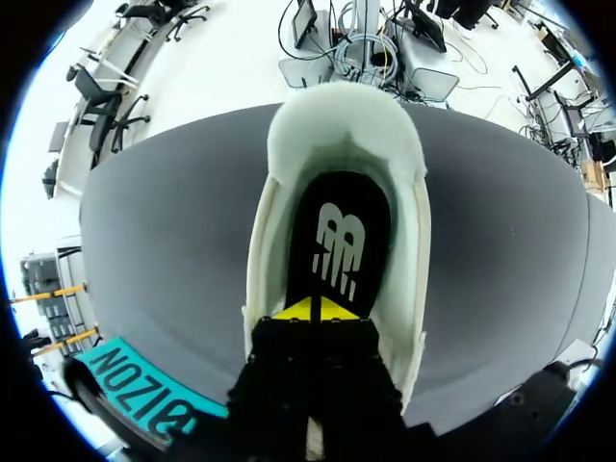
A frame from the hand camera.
As for pixel (446, 227) and pixel (337, 54), the farther away is pixel (337, 54).
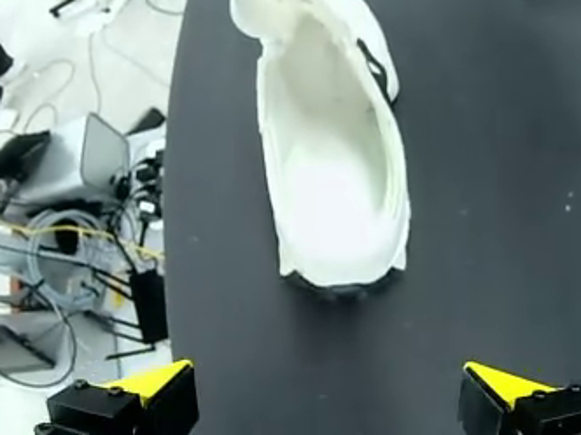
As for pixel (258, 386) and pixel (319, 126), the farther away is pixel (258, 386).
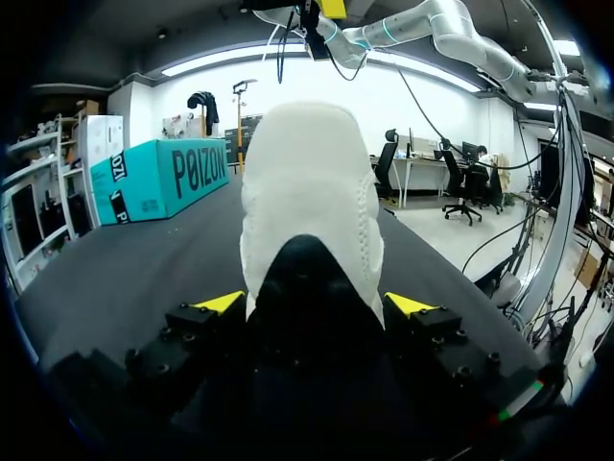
As for pixel (236, 193) and pixel (452, 133), the farther away is pixel (452, 133).
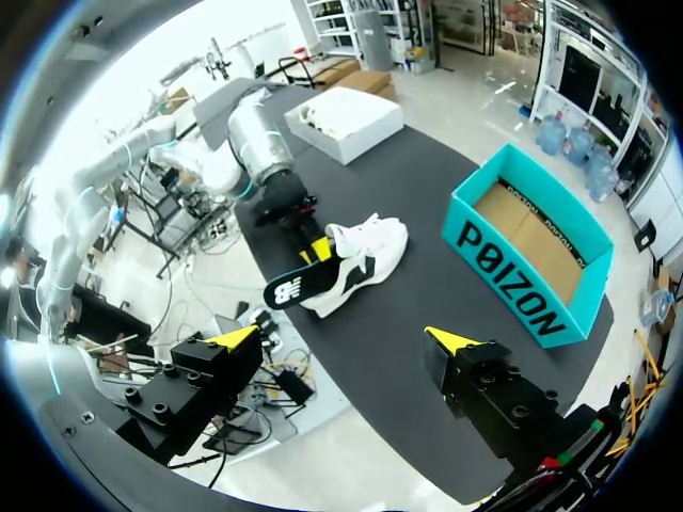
As for pixel (506, 132) and pixel (291, 91), the farther away is pixel (506, 132).
